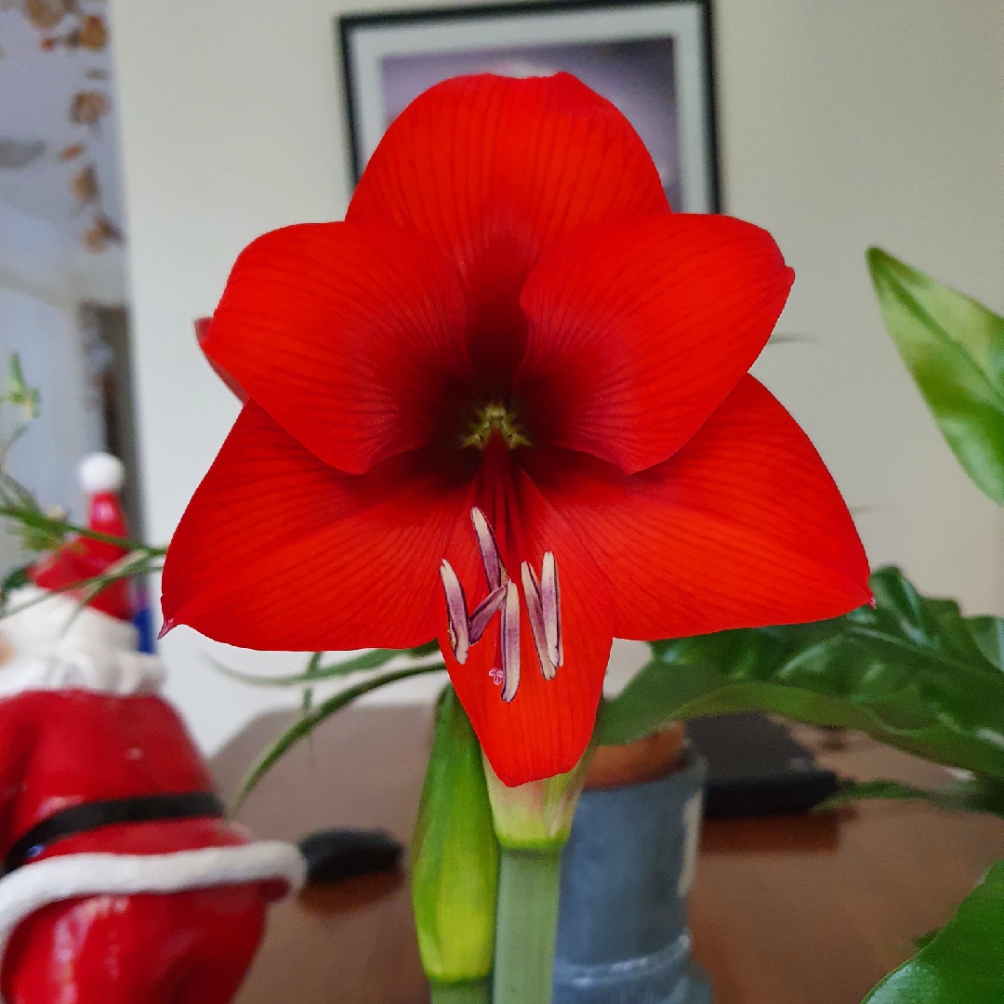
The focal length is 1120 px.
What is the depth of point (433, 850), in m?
0.310
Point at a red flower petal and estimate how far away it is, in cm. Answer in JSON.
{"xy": [717, 527], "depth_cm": 26.4}
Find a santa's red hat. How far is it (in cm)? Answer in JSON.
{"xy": [92, 549], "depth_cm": 50.2}
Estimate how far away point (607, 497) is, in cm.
27.9
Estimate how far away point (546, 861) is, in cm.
30.3
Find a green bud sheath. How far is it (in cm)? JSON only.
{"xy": [455, 862], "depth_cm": 30.8}
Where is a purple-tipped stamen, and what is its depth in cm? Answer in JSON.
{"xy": [510, 641], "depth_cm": 25.6}
